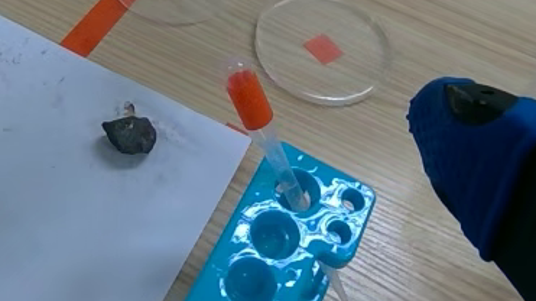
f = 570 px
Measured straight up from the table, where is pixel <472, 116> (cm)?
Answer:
It's 21.2 centimeters up.
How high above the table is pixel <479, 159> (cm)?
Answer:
It's 21.0 centimeters up.
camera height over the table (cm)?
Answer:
It's 28.8 centimeters up.
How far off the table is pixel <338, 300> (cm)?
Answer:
Its height is 0.0 centimeters.
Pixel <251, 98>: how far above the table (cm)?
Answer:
It's 11.2 centimeters up.
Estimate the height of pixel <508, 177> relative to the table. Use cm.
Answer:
Its height is 21.4 centimeters.
